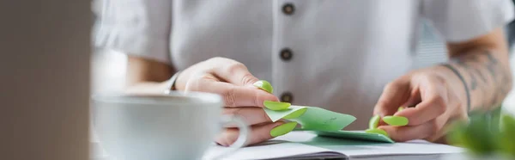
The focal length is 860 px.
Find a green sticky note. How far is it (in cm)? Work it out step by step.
Pixel: (312, 118)
Edges: (265, 111), (353, 121)
Size in pixels = √((353 - 265)² + (121 - 111)²) = 89 px
Actual size ≈ 7.2 cm
Depth = focal length · actual size / size in pixels = 860 · 7.2 / 89 = 69.6 cm
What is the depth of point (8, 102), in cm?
50.5
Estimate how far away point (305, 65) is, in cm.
93.8
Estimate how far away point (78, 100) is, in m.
0.517
